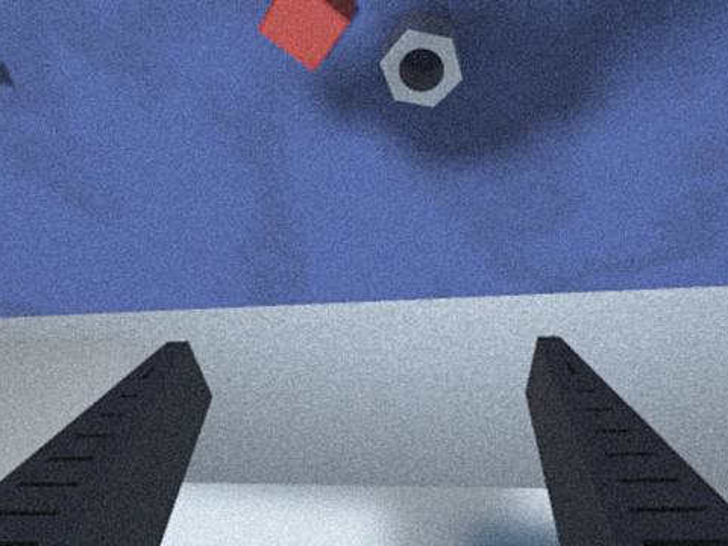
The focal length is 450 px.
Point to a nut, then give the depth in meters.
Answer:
(414, 81), 0.211 meters

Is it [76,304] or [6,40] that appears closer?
[6,40]

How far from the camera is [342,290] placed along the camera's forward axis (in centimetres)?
36.8

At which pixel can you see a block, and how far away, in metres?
(307,26), 0.184 metres

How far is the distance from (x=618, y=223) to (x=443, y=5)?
17.7cm

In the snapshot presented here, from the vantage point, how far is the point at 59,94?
0.250 metres

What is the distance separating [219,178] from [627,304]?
5.790 ft

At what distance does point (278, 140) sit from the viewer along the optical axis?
0.257 m

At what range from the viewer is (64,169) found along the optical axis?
29.2 cm

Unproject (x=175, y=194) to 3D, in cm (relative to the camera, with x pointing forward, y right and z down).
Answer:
(30.0, -12.0, -5.0)

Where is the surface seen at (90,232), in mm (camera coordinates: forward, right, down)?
(340, -194, -29)

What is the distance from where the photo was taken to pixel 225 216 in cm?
31.2

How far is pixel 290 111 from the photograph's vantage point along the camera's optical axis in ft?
0.792

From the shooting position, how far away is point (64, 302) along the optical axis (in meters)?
0.424

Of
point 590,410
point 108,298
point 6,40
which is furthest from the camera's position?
point 108,298

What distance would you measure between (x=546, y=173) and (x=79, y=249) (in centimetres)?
33.6

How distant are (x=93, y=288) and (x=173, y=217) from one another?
139 mm

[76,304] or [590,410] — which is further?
[76,304]

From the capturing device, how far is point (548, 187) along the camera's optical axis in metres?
0.262
